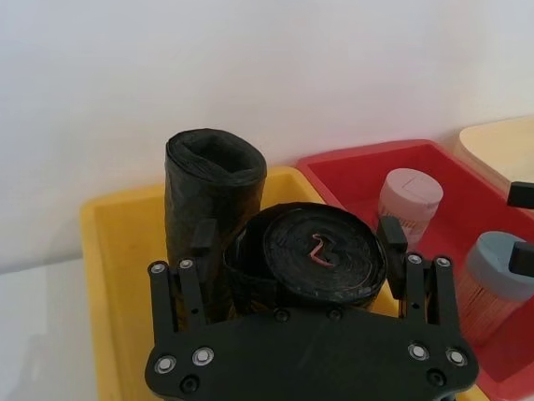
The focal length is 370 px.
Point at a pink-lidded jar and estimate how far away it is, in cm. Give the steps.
Position in the image: (412, 194)
Opposite edges: (381, 191), (430, 218)
Size in pixels = √((430 − 381)² + (218 − 191)²) = 56 px
Physical size ≈ 5.0 cm
Distance = focal length × physical size ÷ size in pixels = 370 × 5.0 ÷ 56 = 33.0 cm
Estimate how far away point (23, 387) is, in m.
0.231
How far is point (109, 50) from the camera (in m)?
0.238
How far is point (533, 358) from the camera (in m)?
0.308
